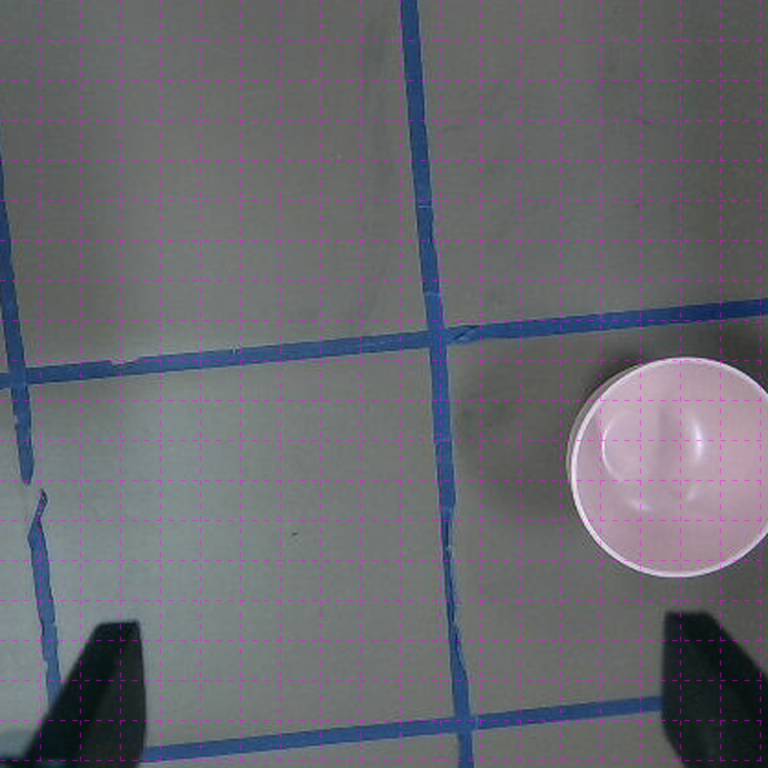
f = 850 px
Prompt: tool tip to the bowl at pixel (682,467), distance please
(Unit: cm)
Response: 39.9

